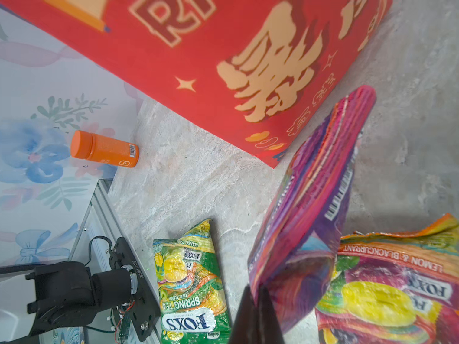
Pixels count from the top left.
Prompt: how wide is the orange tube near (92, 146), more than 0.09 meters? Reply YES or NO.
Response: NO

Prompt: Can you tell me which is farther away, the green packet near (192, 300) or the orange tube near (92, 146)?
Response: The orange tube

